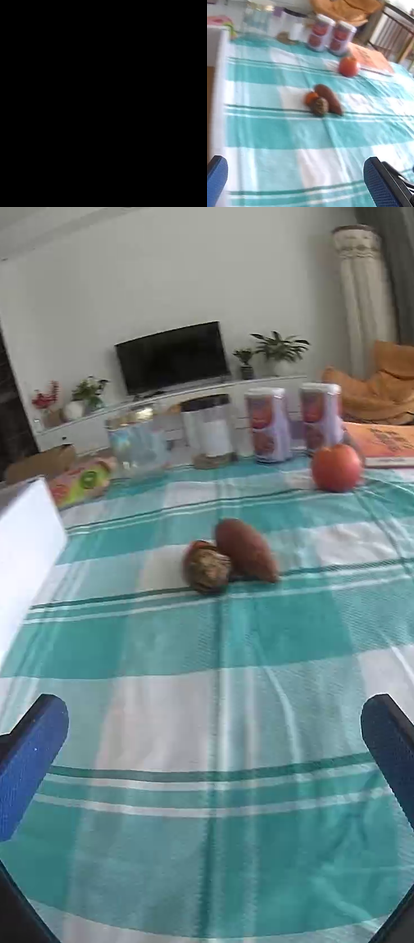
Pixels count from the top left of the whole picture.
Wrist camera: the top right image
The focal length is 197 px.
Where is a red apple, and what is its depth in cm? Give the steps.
Pixel: (349, 66)
Edges: (348, 55), (348, 77)
Span in the image = 77 − 55 = 22 px
True span ≈ 6.7 cm
Distance = focal length × true span ÷ span in the image = 197 × 6.7 ÷ 22 = 60.0 cm
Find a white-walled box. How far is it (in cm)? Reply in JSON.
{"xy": [219, 92], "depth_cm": 24.3}
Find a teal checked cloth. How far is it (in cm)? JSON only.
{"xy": [297, 149], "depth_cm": 34.2}
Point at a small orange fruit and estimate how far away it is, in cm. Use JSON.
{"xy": [310, 97], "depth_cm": 42.2}
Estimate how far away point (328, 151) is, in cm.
35.9
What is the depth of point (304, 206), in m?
0.266
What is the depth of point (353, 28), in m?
0.630
